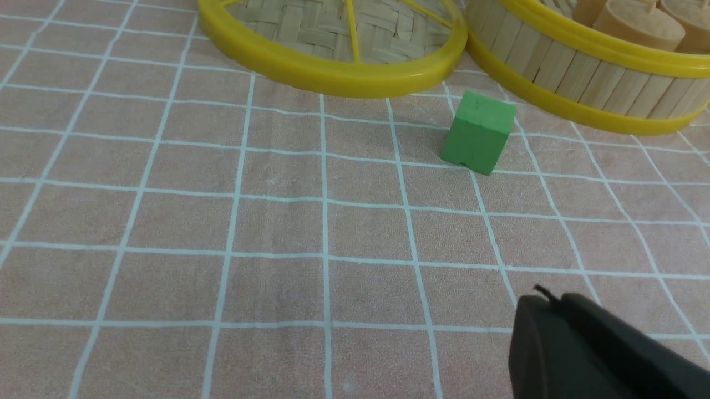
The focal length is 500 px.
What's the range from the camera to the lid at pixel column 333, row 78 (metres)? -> roughly 0.326 m
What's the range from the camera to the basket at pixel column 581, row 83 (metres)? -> roughly 0.353 m
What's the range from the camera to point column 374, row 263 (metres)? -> roughly 0.248 m
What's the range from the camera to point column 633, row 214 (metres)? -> roughly 0.310 m
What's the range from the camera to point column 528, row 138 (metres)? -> roughly 0.345 m
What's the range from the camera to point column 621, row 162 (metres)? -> roughly 0.346 m
